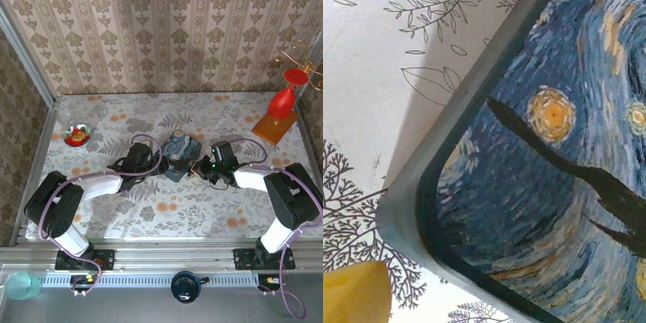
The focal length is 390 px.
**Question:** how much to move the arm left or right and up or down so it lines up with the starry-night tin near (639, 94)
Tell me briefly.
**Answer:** Slide 32 millimeters to the right and 36 millimeters up.

